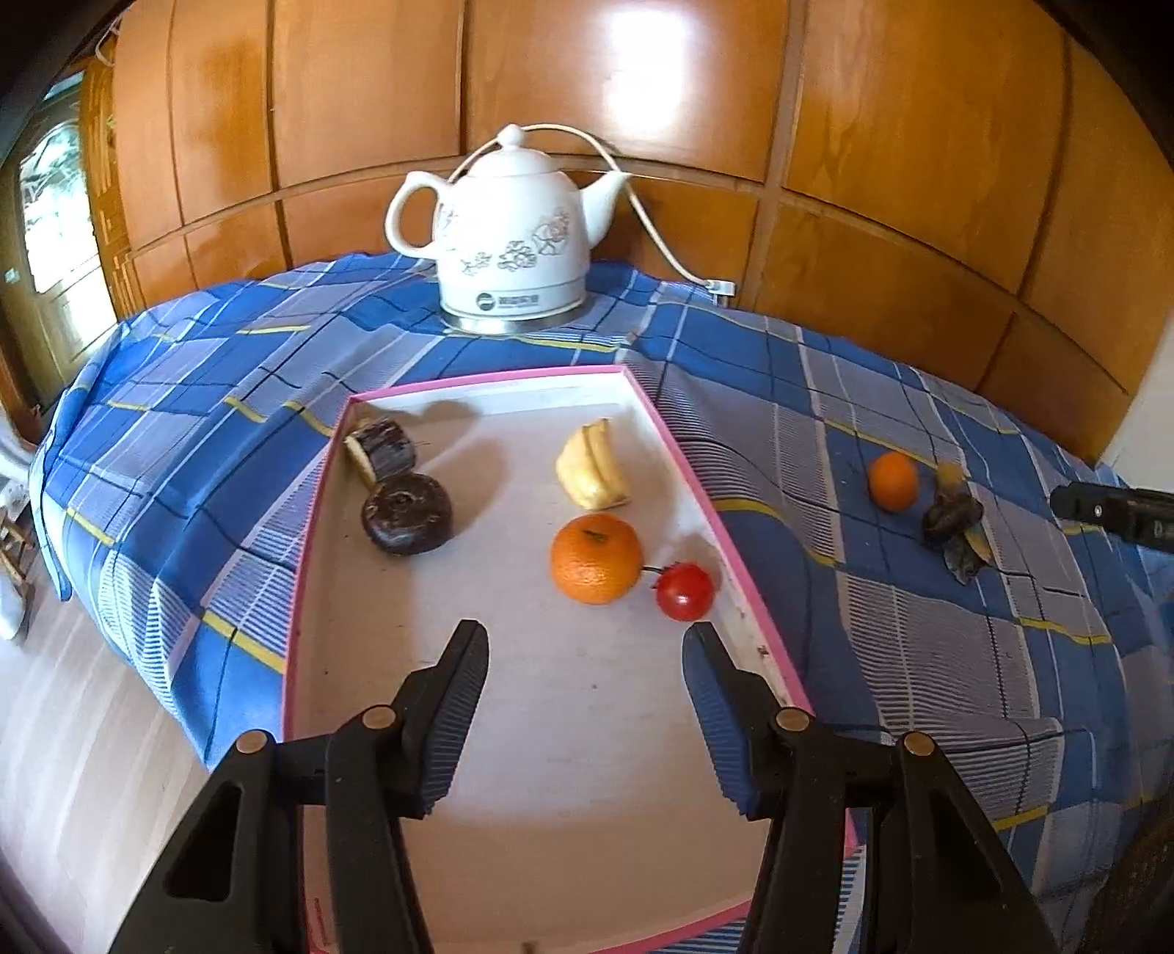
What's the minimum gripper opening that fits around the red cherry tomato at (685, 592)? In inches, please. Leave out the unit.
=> 1
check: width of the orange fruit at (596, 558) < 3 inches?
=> Yes.
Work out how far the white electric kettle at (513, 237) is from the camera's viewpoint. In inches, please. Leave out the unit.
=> 13
